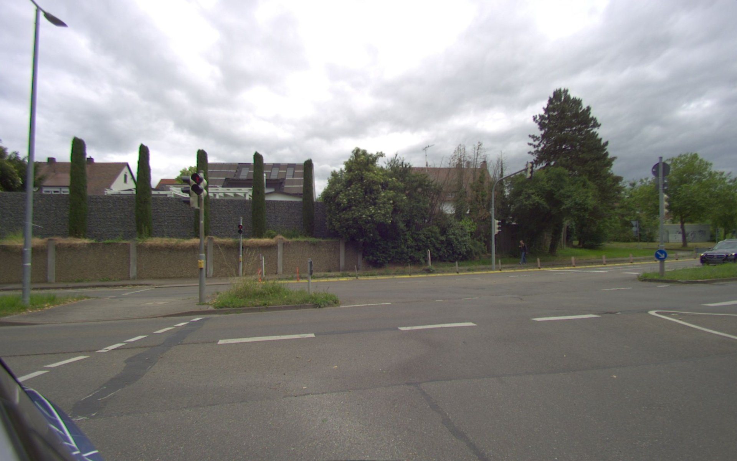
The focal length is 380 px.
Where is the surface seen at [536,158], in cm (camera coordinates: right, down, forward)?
(1555, -614, 3435)

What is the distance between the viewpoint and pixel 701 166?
5180cm

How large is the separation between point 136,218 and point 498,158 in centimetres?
2702

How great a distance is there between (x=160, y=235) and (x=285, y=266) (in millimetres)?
8652

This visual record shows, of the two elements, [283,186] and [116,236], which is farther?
[283,186]

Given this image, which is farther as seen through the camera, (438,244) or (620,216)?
(620,216)

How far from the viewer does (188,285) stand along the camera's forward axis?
19.7 meters

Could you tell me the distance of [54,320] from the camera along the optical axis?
869 centimetres

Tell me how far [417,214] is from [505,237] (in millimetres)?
11845

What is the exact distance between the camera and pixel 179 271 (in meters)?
22.1

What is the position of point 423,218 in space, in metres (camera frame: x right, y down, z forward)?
(4.55, -0.80, 28.66)

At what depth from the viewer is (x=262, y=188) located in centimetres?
2560

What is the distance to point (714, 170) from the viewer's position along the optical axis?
54.7 metres

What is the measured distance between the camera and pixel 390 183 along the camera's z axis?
24912mm

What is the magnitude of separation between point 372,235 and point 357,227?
1100 mm

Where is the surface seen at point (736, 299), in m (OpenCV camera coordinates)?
(9.02, 1.65, 9.24)

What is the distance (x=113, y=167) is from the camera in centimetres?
5292

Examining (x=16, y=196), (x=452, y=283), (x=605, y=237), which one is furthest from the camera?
(x=605, y=237)

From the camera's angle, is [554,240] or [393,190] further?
[554,240]

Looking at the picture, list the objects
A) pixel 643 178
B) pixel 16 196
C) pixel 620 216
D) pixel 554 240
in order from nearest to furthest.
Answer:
pixel 16 196 → pixel 554 240 → pixel 620 216 → pixel 643 178

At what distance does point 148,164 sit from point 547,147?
1261 inches

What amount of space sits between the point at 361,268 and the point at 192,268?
10.4m

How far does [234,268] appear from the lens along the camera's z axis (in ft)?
75.5
